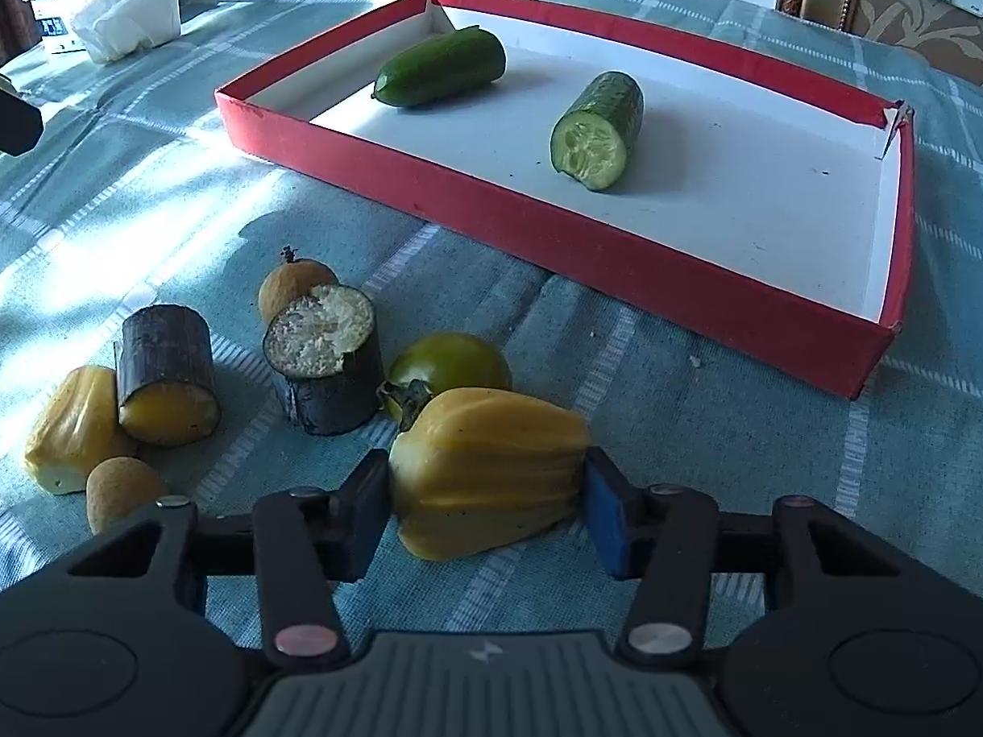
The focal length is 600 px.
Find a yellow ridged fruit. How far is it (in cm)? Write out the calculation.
Pixel: (487, 464)
Opposite edges: (392, 485), (588, 447)
Apparent span = √((588 − 392)² + (485 − 447)²) = 200 px
Physical span ≈ 4.3 cm
Depth = focal length × physical span ÷ apparent span = 600 × 4.3 ÷ 200 = 12.9 cm
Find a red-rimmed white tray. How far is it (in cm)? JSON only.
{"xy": [756, 220], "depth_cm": 23.7}
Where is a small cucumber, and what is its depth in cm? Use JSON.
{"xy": [451, 64], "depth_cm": 29.2}
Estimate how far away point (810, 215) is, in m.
0.239
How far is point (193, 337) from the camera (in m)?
0.175
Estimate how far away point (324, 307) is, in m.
0.176
